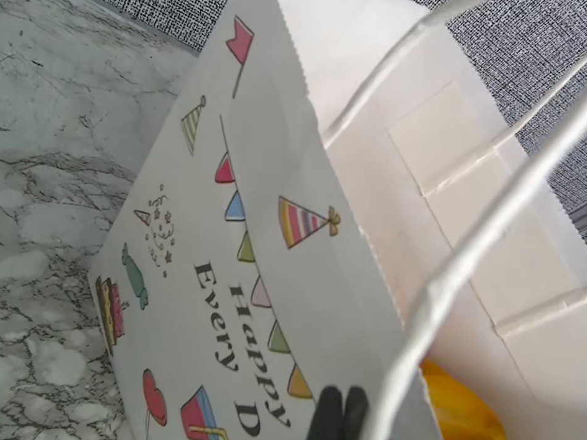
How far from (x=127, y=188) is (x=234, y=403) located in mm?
243

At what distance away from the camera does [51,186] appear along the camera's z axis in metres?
0.331

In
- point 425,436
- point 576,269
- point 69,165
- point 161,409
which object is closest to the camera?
point 425,436

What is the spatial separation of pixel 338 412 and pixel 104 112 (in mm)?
371

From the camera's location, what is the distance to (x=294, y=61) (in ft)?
0.393

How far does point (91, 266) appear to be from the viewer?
31.4 centimetres

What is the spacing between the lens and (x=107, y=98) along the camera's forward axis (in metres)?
0.392

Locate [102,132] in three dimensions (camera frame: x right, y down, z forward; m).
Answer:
(-0.163, -0.073, 0.374)

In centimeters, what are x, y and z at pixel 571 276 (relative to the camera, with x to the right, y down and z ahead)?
(12.1, 2.3, 17.1)

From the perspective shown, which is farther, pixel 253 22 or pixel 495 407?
pixel 495 407

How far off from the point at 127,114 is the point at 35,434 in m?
0.242

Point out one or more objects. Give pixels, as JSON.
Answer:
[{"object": "cord handle", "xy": [474, 236]}]

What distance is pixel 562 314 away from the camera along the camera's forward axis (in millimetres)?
173

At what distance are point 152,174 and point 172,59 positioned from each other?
294 mm

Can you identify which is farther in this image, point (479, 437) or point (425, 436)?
point (479, 437)

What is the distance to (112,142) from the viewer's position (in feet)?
1.235

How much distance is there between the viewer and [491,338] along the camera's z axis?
195mm

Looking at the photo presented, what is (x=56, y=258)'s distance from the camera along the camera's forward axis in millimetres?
313
